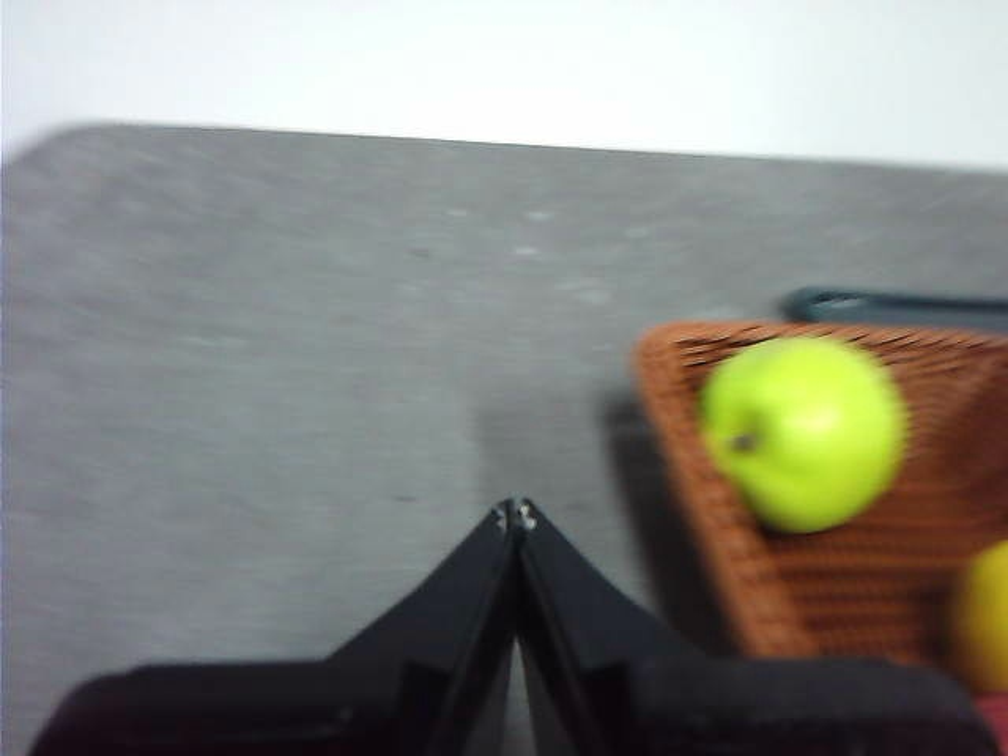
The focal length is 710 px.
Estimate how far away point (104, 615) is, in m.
0.24
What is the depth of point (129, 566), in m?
0.26
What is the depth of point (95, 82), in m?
0.65
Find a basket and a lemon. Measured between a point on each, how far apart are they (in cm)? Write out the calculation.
Basket: pixel (789, 536), depth: about 28.5 cm
Lemon: pixel (983, 615), depth: about 22.3 cm
Offset across the image: about 3.9 cm
Depth offset = 28.5 - 22.3 = 6.2 cm
Distance = sqrt(offset across the image^2 + depth offset^2) = sqrt(3.9^2 + 6.2^2) = 7.3 cm
